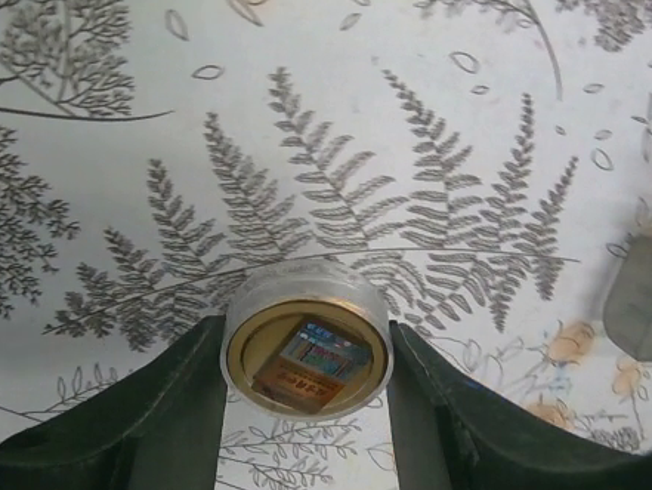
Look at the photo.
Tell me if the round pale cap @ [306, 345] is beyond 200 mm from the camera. Nope
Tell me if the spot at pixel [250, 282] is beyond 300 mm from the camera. Nope
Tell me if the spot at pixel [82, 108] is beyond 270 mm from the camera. Nope
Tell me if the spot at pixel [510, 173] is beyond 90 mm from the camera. Yep
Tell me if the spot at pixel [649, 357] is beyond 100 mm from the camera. Yep
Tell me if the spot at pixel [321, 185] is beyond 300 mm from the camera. Nope
